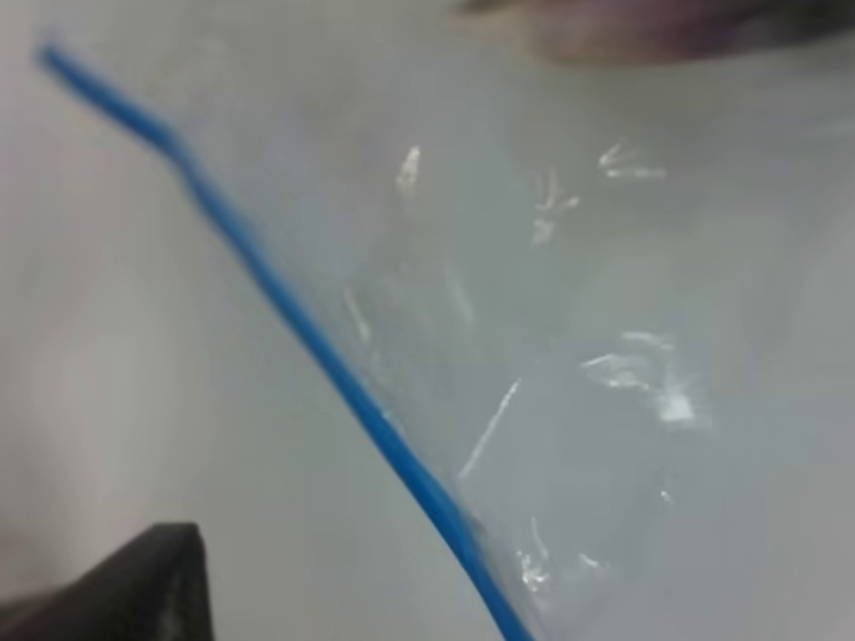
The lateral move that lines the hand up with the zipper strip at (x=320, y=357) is 0.068m left.
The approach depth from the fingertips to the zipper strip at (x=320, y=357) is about 0.237m.
